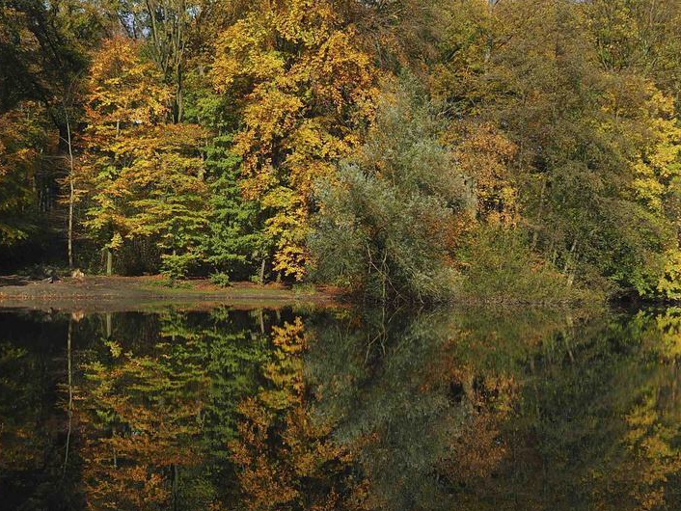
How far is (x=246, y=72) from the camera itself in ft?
108

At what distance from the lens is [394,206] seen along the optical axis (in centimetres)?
2629

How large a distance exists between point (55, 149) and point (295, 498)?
36.6 meters

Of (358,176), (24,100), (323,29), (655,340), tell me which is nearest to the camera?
(655,340)

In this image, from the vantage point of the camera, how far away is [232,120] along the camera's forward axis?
35.7 meters

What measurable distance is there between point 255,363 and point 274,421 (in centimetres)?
472

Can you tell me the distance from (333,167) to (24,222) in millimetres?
15652

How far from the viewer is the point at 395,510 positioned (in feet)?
20.8

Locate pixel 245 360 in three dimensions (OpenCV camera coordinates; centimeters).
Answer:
(-166, 183, 1460)

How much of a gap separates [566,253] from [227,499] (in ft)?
87.8

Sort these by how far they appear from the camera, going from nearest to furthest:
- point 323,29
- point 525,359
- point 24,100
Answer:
point 525,359
point 323,29
point 24,100

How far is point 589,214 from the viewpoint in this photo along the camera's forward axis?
30798 millimetres

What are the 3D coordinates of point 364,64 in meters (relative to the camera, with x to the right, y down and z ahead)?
(0.82, -6.81, 31.09)

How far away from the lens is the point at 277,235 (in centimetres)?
3415

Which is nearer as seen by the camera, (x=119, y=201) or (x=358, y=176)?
(x=358, y=176)

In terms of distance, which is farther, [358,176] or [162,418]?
[358,176]

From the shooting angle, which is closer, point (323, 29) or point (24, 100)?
point (323, 29)

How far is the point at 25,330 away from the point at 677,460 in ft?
52.9

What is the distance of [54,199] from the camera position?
43.3 m

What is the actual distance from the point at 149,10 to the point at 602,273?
2190 centimetres

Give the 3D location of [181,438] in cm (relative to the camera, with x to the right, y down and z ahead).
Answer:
(-163, 188, 855)

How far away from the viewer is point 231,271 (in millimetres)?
38090

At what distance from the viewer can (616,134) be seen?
30.7 metres
